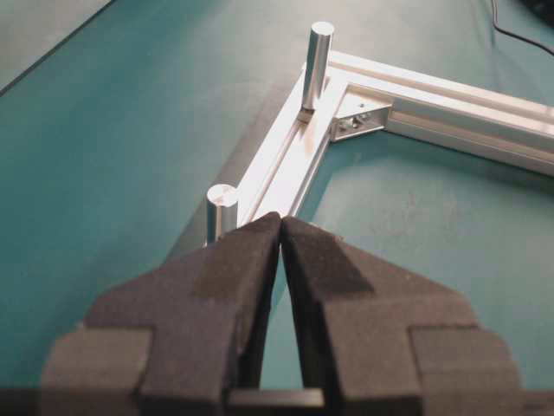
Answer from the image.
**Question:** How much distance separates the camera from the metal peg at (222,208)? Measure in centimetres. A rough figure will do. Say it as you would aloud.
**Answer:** twenty centimetres

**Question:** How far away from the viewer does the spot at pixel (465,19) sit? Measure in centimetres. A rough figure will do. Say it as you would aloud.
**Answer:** forty-nine centimetres

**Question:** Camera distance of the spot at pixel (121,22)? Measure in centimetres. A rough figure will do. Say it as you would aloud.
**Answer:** forty-six centimetres

